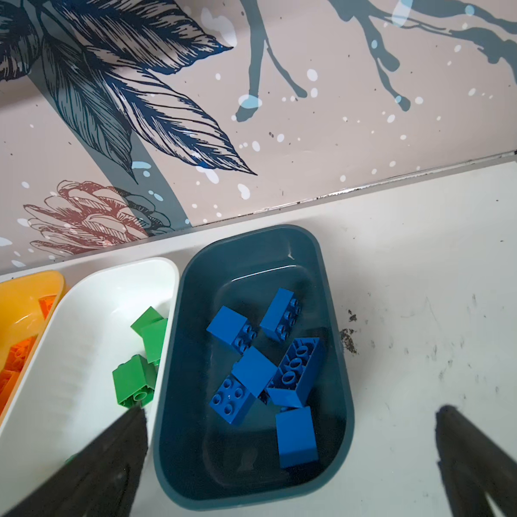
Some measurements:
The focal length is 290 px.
(1) lateral/vertical alignment correction for the blue brick at (294, 421)
[centimetres] Round it. Use a full sentence.
Solution: Depth aside, aligning with the blue brick at (294, 421) needs a move of 0cm to the right and 15cm down.
(2) Which of the green lego at (133, 375) and the dark teal-blue rounded plastic tub at (216, 460) is closer to the fingertips of the robot arm? Use a full sentence.
Solution: Of the green lego at (133, 375) and the dark teal-blue rounded plastic tub at (216, 460), the one with less distance to the fingertips is the dark teal-blue rounded plastic tub.
(3) Say whether the white rounded plastic tub at (64, 404) is left of the gripper.
Solution: Yes.
(4) What's the remaining forward stroke to the white rounded plastic tub at (64, 404), in centimetres? Round it. Use a full sentence.
Solution: The fingertips would come level with the white rounded plastic tub at (64, 404) after a forward move of 16cm.
